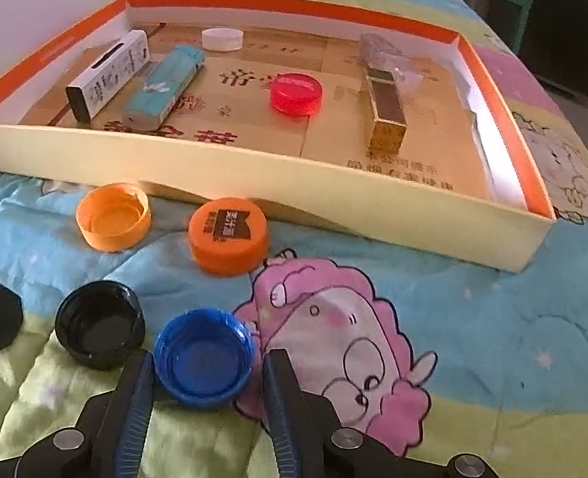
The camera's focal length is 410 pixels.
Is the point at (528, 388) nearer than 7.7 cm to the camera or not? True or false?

False.

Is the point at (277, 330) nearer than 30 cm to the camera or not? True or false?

True.

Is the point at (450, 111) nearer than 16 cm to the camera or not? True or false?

False.

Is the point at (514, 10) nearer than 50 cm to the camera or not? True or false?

False.

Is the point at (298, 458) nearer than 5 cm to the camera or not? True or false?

False.

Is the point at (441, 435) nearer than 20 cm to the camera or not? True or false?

True.

